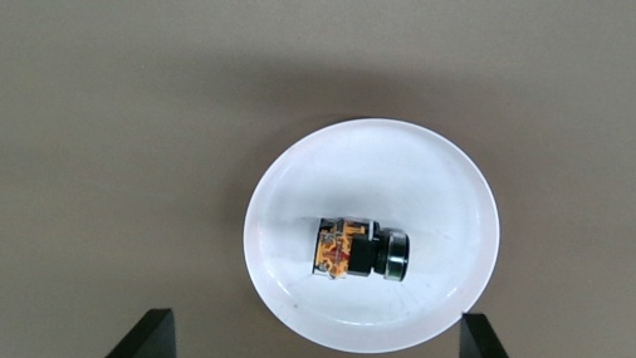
Give the along-axis distance from the fingertip plane to the white plate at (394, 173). I need it in meters.
Answer:
0.196
Is the target, the white plate, left or right of where the fingers are?
Answer:
right
Up-down offset from the TCP line to the white plate, per the wrist camera (meters)? Count down as positive.
Answer:
-0.018
